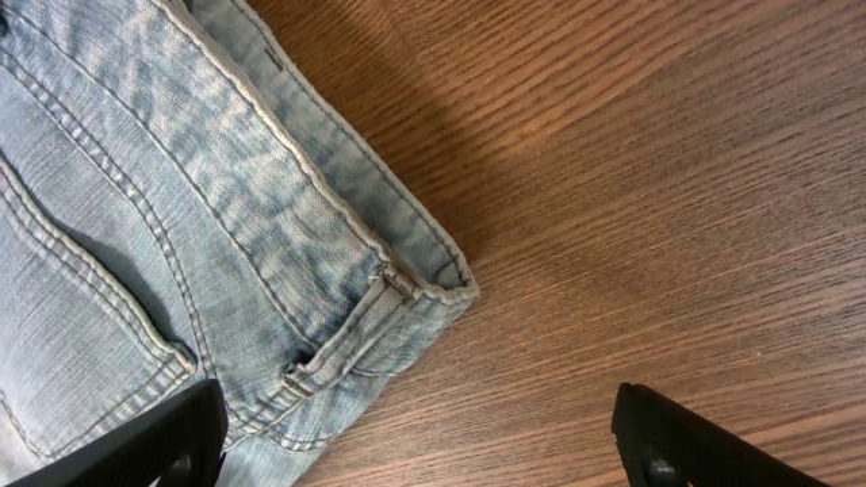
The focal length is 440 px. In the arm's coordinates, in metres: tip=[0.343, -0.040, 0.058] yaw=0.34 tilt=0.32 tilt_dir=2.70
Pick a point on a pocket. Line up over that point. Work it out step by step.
Pocket: pixel (91, 367)
Where the gripper would land: (473, 300)
Gap right in the image ~ -0.149 m
Gap up in the image ~ -0.032 m
Image right, in the arm's axes = (cos(yaw), sin(yaw)) = (cos(0.34), sin(0.34)) = (0.943, 0.333)
Image up, in the arm's axes = (-sin(yaw), cos(yaw)) = (-0.333, 0.943)
Move = gap right * image right + gap up * image up = -0.149 * (0.943, 0.333) + (-0.032) * (-0.333, 0.943) = (-0.130, -0.080) m
Target = tip + move = (0.343, -0.040) + (-0.130, -0.080) = (0.213, -0.120) m
Distance to move = sqrt((-0.130)**2 + (-0.080)**2) = 0.153 m
Lined up to begin with (within 0.02 m)? 0.153 >= 0.02, so no
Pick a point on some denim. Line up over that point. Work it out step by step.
Denim: pixel (226, 252)
Where the gripper would land: (473, 300)
Gap right in the image ~ -0.080 m
Gap up in the image ~ 0.020 m
Image right, in the arm's axes = (cos(yaw), sin(yaw)) = (cos(0.34), sin(0.34)) = (0.943, 0.333)
Image up, in the arm's axes = (-sin(yaw), cos(yaw)) = (-0.333, 0.943)
Move = gap right * image right + gap up * image up = -0.080 * (0.943, 0.333) + 0.020 * (-0.333, 0.943) = (-0.082, -0.008) m
Target = tip + move = (0.343, -0.040) + (-0.082, -0.008) = (0.261, -0.048) m
Distance to move = sqrt((-0.082)**2 + (-0.008)**2) = 0.082 m
Lined up to begin with (within 0.02 m)? 0.082 >= 0.02, so no
